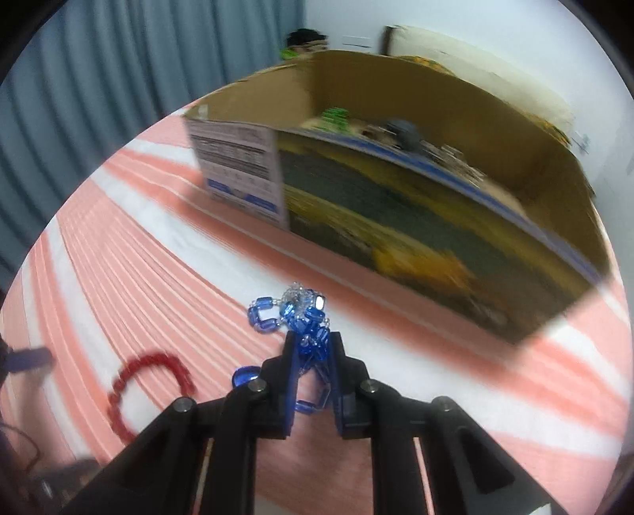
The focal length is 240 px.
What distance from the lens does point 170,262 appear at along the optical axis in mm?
157

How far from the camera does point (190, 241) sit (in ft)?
0.54

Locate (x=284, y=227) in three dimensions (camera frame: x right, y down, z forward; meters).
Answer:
(-0.019, -0.032, 0.165)

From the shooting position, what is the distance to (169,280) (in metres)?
0.15

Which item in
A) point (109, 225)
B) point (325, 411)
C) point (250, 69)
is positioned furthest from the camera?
point (250, 69)

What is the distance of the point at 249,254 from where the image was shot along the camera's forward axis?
0.520 feet

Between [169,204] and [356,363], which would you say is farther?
[169,204]

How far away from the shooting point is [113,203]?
0.659 feet

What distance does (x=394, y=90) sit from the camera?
19.6 cm

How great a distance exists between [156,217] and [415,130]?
0.21m

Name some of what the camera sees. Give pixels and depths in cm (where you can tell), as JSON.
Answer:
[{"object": "open cardboard box", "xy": [396, 222], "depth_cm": 10.7}, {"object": "blue bead bracelet", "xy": [307, 321]}]

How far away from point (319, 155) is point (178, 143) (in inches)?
10.48

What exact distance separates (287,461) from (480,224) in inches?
5.51

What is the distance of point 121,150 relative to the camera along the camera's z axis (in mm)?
277

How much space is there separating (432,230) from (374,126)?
0.22m

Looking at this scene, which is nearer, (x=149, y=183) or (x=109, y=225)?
(x=109, y=225)

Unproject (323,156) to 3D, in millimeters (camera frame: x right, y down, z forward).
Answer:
(5, -52, 98)

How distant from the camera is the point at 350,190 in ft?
0.35
